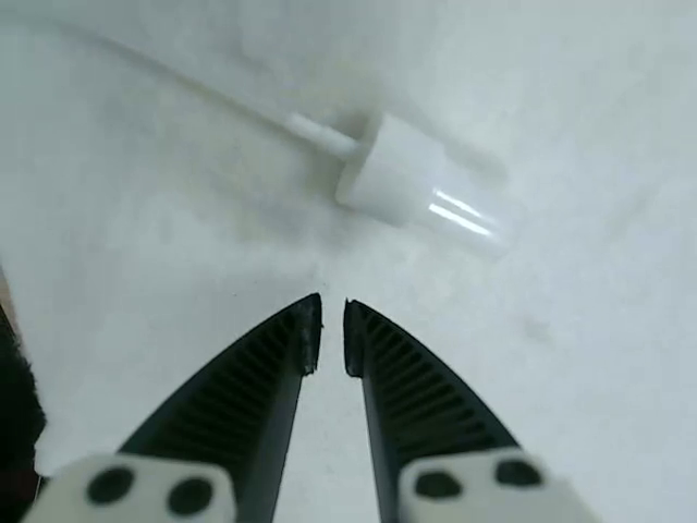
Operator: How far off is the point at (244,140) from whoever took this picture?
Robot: 132 millimetres
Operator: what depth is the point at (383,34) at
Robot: 119 millimetres
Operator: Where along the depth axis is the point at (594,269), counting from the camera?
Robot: 147 millimetres
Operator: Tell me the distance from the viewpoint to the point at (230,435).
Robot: 86 millimetres
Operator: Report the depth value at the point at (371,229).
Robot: 144 millimetres
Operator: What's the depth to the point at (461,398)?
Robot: 96 millimetres
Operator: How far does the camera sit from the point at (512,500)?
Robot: 71 millimetres
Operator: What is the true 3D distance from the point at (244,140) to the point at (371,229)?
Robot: 43 millimetres
